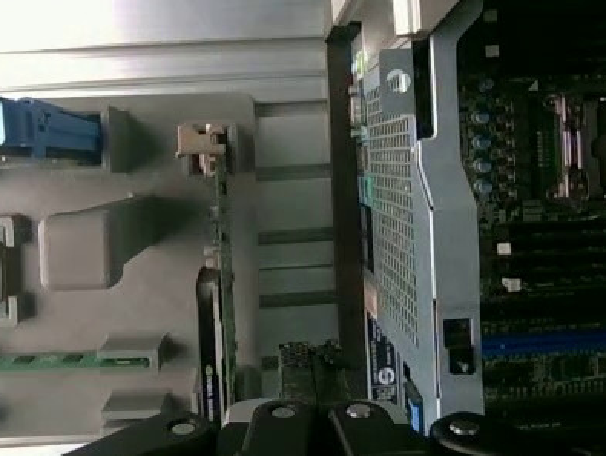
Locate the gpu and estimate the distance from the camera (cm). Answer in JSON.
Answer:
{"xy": [223, 263], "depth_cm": 30.0}

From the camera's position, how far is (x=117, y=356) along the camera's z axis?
354mm

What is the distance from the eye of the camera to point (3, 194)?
360mm

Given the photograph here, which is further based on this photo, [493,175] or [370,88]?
[493,175]

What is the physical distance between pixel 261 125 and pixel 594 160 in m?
0.20

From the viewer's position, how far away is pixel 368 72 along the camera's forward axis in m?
0.31

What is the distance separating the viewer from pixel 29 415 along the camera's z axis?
1.236 ft

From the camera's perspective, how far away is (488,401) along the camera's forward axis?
1.249 ft

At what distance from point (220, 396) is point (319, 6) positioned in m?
0.23

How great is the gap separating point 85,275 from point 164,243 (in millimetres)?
142

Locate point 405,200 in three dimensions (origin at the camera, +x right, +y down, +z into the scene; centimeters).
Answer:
(4.2, -1.2, 24.8)

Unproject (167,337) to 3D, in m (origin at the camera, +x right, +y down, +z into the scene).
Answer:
(-0.084, 0.067, 0.378)

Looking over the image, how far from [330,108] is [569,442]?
0.25 metres

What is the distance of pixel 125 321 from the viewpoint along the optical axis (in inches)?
14.77

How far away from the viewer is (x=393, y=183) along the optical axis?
27.0cm

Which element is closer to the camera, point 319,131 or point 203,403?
point 203,403

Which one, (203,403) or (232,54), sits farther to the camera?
(232,54)

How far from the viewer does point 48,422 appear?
1.240 feet
